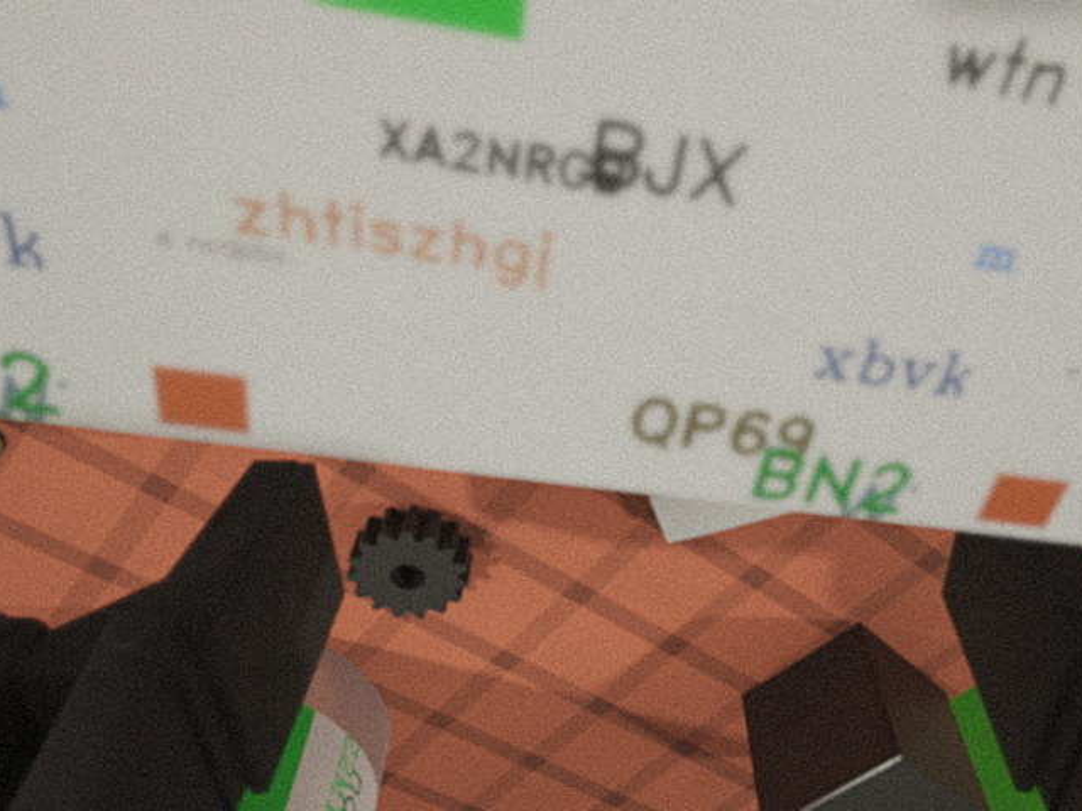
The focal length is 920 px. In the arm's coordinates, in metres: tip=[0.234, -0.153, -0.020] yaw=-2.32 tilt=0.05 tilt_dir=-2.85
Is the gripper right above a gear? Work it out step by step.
Gear: pixel (413, 546)
Going straight down, the gripper lands at: (637, 390)
Error right in the picture ~ -0.040 m
Error up in the picture ~ -0.028 m
Picture right, in the arm's axes = (cos(yaw), sin(yaw)) = (cos(-2.32), sin(-2.32)) = (-0.681, -0.732)
Picture up, in the arm's axes = (-sin(yaw), cos(yaw)) = (0.732, -0.681)
Move = error right * picture right + error up * picture up = -0.040 * (-0.681, -0.732) + (-0.028) * (0.732, -0.681) = (0.007, 0.048) m
New position = tip + move = (0.234, -0.153) + (0.007, 0.048) = (0.241, -0.105) m
Length of the move = sqrt(0.007**2 + 0.048**2) = 0.049 m
Lined up (within 0.02 m)? 0.049 >= 0.02, so no
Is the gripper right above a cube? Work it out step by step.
Cube: pixel (857, 734)
Going straight down, the gripper lands at: (637, 390)
Error right in the picture ~ 0.041 m
Error up in the picture ~ -0.063 m
Picture right, in the arm's axes = (cos(yaw), sin(yaw)) = (cos(-2.32), sin(-2.32)) = (-0.681, -0.732)
Picture up, in the arm's axes = (-sin(yaw), cos(yaw)) = (0.732, -0.681)
Move = error right * picture right + error up * picture up = 0.041 * (-0.681, -0.732) + (-0.063) * (0.732, -0.681) = (-0.074, 0.013) m
New position = tip + move = (0.234, -0.153) + (-0.074, 0.013) = (0.160, -0.140) m
Length of the move = sqrt((-0.074)**2 + 0.013**2) = 0.075 m
Lined up (within 0.02 m)? 0.075 >= 0.02, so no
